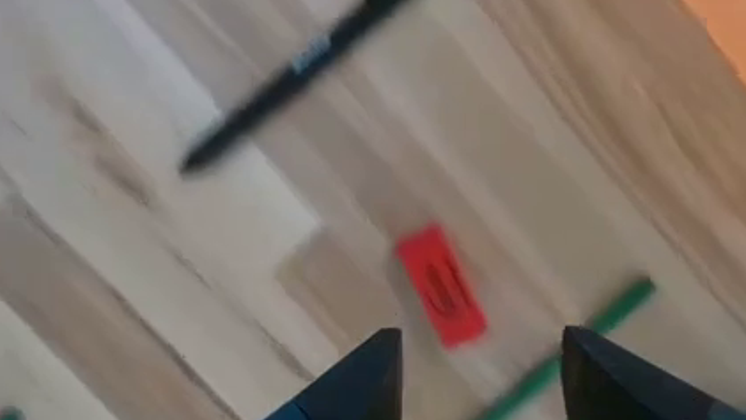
Q1. If a push sent the black pen at (321,54) sliding away from the red eraser at (442,284), which direction would it head from the camera's viewpoint, right or left?
A1. Left

Q2. Sweeping your eyes right to left across the picture, which one do you see second, the green pencil at (521,397) or the black pen at (321,54)?
A2. The black pen

Q3. Cutting the print down the middle and keeping only the right piece, would you still have most of the green pencil at (521,397)?
A3. Yes

